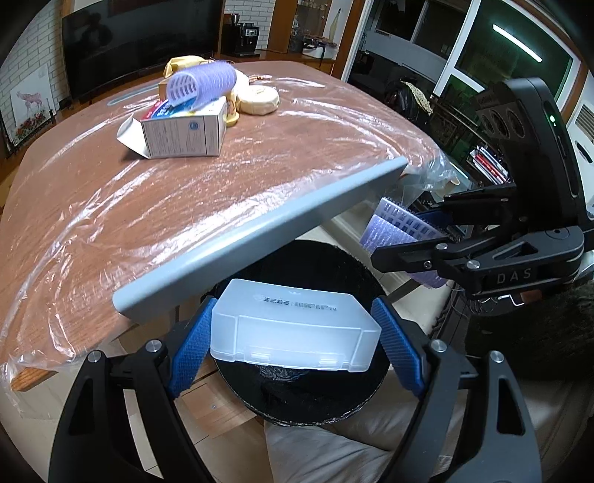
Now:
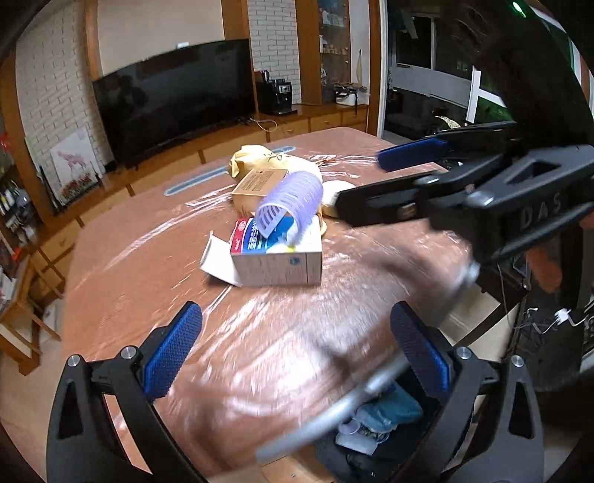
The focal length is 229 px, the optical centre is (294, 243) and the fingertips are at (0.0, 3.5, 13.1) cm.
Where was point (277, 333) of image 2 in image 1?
[168, 192]
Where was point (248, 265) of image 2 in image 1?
[155, 132]
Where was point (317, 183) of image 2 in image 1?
[230, 70]
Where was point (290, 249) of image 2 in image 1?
[190, 113]
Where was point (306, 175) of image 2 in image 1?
[222, 64]
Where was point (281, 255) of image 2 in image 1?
[182, 119]
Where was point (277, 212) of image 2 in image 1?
[184, 82]
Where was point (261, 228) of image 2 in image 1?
[172, 101]
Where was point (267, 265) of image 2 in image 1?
[171, 131]
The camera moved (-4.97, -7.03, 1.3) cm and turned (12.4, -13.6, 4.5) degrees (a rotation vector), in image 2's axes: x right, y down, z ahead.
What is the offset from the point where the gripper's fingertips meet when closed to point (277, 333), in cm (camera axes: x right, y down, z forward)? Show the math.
Same point in image 1: (168, 192)
Lens distortion: too large to triangulate
Depth ≈ 17.5 cm
Right of the camera ≈ -1.4 cm
Down from the camera ≈ 7.3 cm
Offset = (right, down, depth) - fingertips = (-1.4, 7.3, 17.5) - (0.0, 3.5, 13.1) = (-1.4, 3.8, 4.4) cm
Would closing now pinch that exact spot? no
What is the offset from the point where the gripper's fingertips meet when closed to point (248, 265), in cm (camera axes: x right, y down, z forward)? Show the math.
Same point in image 1: (155, 132)
Lens distortion: too large to triangulate
Depth ≈ 18.7 cm
Right of the camera = (x - centre x) × depth / focal length = (248 - 294) × 18.7 / 229 = -3.8 cm
Down from the camera = (y - centre y) × depth / focal length = (265 - 243) × 18.7 / 229 = 1.8 cm
Offset = (right, down, depth) - fingertips = (-3.8, 1.8, 18.7) - (0.0, 3.5, 13.1) = (-3.8, -1.7, 5.6) cm
Would closing now pinch that exact spot? no
